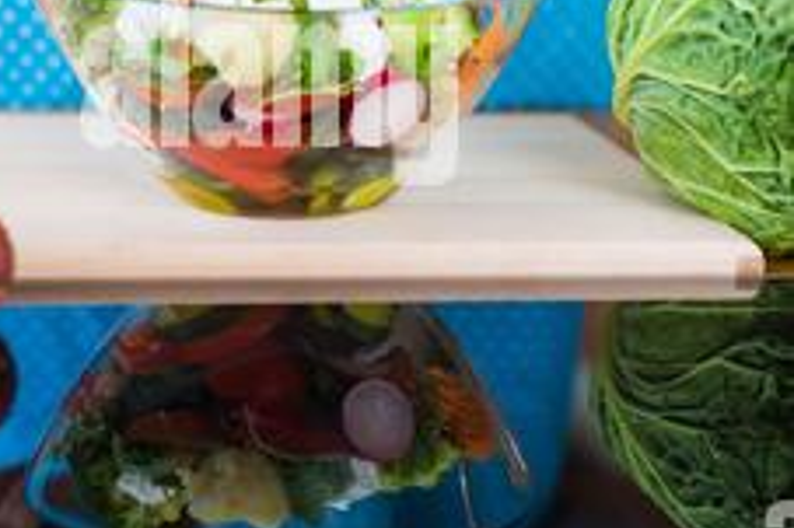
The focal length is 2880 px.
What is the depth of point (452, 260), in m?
1.19
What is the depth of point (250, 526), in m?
0.91
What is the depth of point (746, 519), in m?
0.93
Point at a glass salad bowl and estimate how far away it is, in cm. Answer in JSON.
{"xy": [288, 68], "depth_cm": 115.8}
